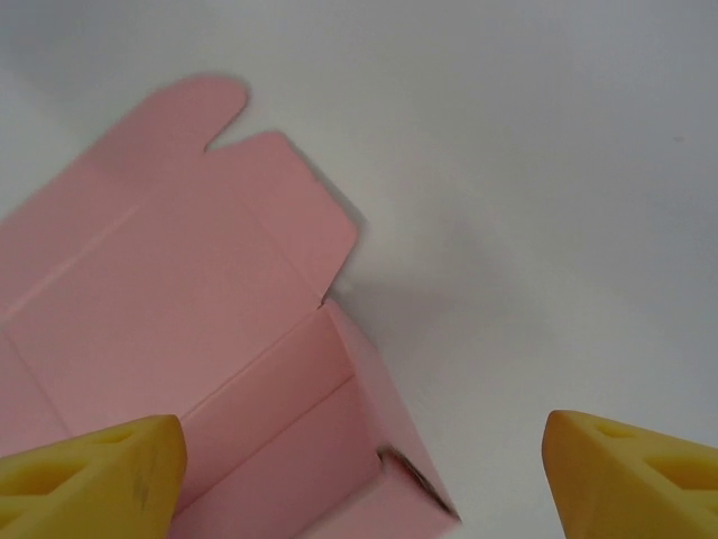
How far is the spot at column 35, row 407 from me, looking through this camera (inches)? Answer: The depth is 8.9 in.
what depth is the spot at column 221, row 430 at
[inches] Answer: 8.8 in from the camera.
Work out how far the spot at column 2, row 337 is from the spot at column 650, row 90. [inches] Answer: It comes to 14.0 in.
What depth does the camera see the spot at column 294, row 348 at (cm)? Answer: Somewhere near 22.2 cm.
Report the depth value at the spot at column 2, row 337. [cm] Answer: It's roughly 22.8 cm from the lens.
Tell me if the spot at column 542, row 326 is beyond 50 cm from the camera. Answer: No
